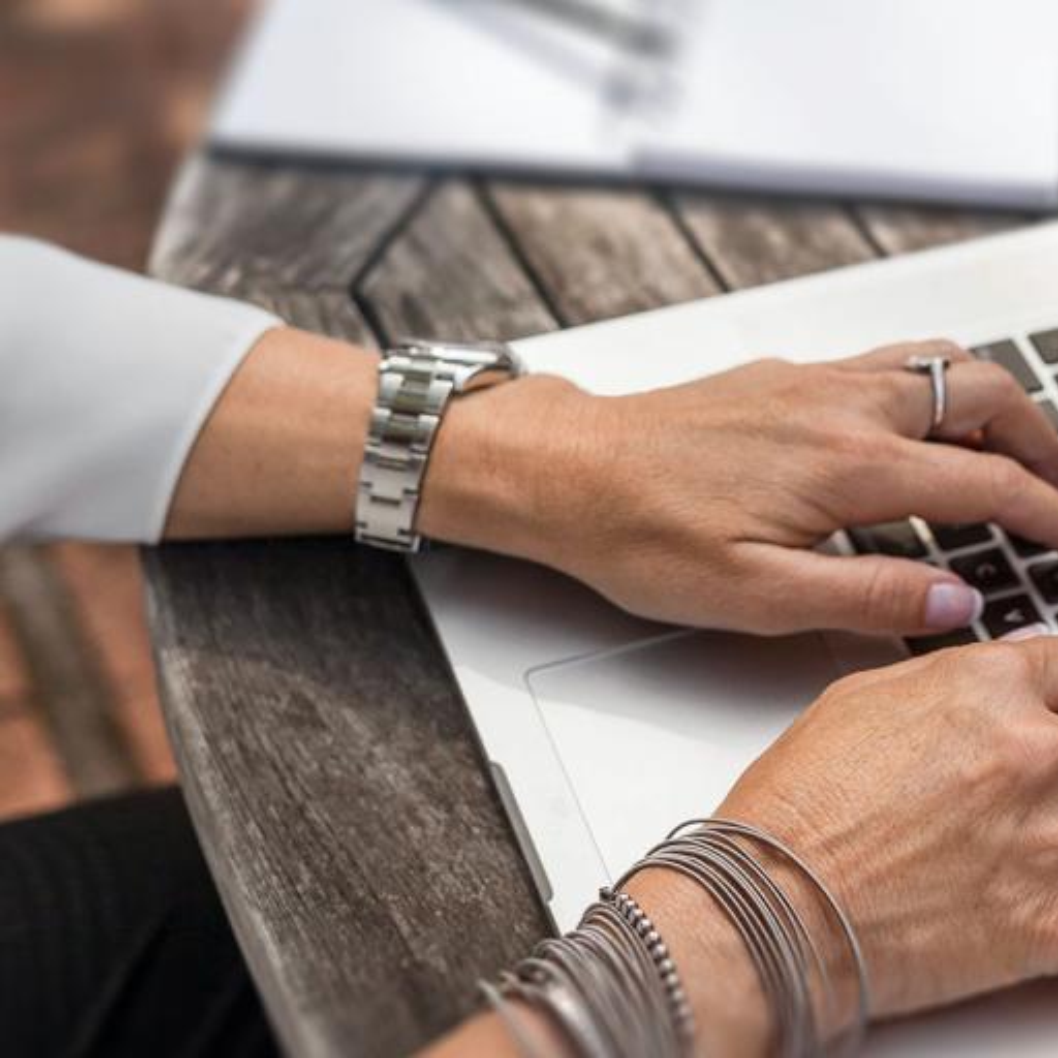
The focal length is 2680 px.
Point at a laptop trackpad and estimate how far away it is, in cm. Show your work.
Pixel: (678, 724)
Endpoints: (567, 773), (889, 641)
Size in the image = √((889 - 567)² + (773 - 641)²) = 348 px
Real size ≈ 8.2 cm
Distance = focal length · real size / size in the image = 2680 · 8.2 / 348 = 63.1 cm
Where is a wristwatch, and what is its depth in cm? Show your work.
Pixel: (414, 430)
Endpoints: (362, 542), (455, 344)
Size in the image = √((455 - 362)² + (542 - 344)²) = 219 px
Real size ≈ 5.4 cm
Distance = focal length · real size / size in the image = 2680 · 5.4 / 219 = 66.1 cm
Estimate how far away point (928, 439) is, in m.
0.668
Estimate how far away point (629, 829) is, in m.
0.611
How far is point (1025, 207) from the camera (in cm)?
76.0
